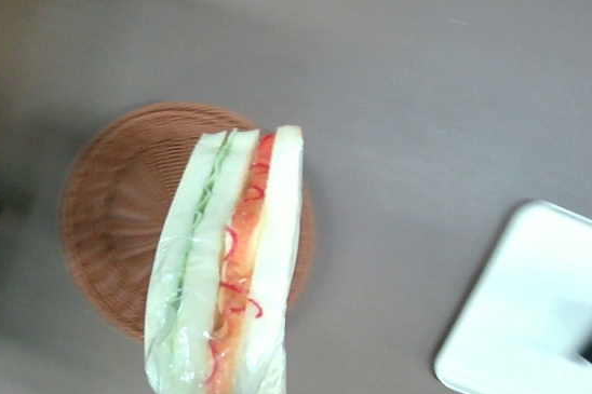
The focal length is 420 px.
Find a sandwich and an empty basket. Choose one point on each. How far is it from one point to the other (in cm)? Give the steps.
Sandwich: at (225, 288), depth: about 12.7 cm
Empty basket: at (118, 218), depth: about 52.0 cm
Gap in the image plane: about 17.5 cm
Depth gap = 52.0 - 12.7 = 39.3 cm
Straight-line distance = sqrt(gap in the image plane^2 + depth gap^2) = sqrt(17.5^2 + 39.3^2) = 43.0 cm
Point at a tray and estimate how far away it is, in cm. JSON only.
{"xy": [523, 330], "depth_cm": 53.2}
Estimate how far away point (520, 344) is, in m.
0.536
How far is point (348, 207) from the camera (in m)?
0.515
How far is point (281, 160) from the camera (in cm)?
16.1
